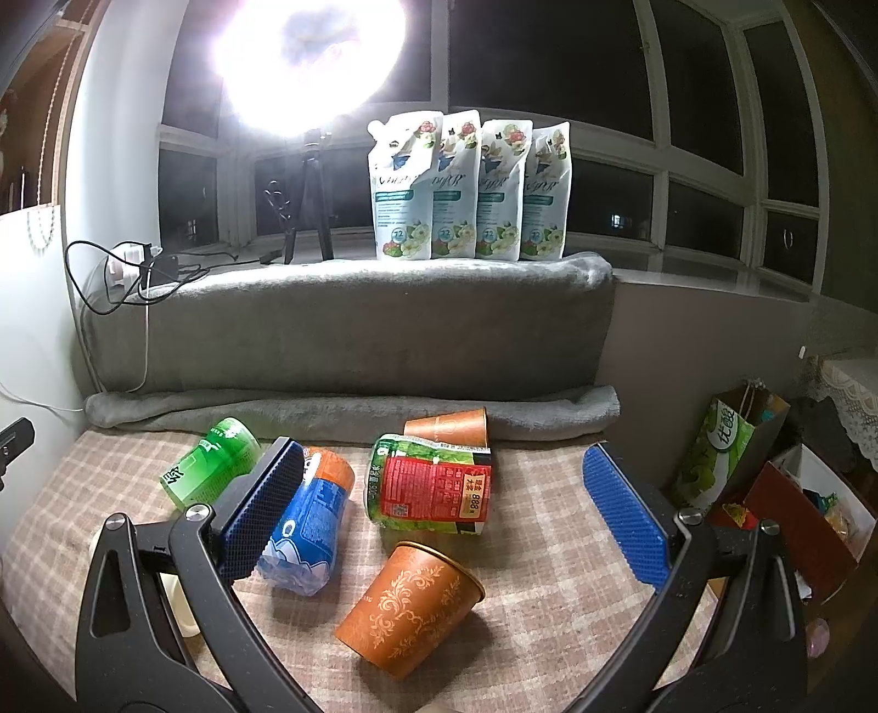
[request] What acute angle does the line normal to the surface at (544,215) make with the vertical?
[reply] ~88°
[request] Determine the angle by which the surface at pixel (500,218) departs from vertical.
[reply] ~2°
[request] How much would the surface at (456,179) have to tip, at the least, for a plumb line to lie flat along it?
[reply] ~5°
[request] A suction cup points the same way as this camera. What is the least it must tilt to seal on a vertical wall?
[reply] ~25°
